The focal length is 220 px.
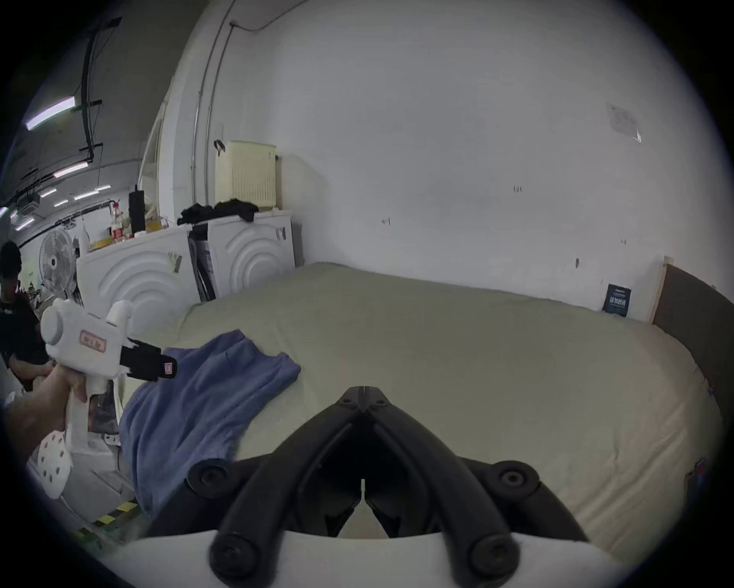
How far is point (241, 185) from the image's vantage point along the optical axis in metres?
1.066

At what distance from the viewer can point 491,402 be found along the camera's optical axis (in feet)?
1.010

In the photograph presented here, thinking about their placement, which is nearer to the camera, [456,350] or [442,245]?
[456,350]

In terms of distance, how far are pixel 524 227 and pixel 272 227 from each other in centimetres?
127.8

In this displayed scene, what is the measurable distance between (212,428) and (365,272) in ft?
3.046

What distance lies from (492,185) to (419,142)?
39.9 cm

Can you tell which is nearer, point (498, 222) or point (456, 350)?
point (456, 350)

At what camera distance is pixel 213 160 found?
129.3 centimetres

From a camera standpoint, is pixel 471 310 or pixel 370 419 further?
pixel 471 310

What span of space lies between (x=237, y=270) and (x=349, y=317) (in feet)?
2.365

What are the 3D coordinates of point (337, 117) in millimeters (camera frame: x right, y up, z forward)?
(-173, 1041, 998)

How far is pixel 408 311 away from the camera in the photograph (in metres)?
0.657

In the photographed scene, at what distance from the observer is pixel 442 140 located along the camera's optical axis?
0.805 m

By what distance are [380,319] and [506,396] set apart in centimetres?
38.4

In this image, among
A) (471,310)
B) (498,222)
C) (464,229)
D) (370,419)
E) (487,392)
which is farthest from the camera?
(464,229)

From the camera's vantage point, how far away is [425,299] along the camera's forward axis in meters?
0.756

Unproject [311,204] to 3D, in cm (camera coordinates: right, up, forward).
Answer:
(-35.7, 57.7, 129.0)

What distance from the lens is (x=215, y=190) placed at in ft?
3.533

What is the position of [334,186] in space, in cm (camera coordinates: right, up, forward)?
(-19.0, 63.2, 116.5)

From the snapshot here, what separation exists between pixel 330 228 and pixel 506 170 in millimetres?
1005

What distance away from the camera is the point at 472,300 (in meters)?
0.735

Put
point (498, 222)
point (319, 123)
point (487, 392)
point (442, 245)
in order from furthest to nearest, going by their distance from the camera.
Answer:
point (319, 123) → point (442, 245) → point (498, 222) → point (487, 392)

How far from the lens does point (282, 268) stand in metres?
1.244
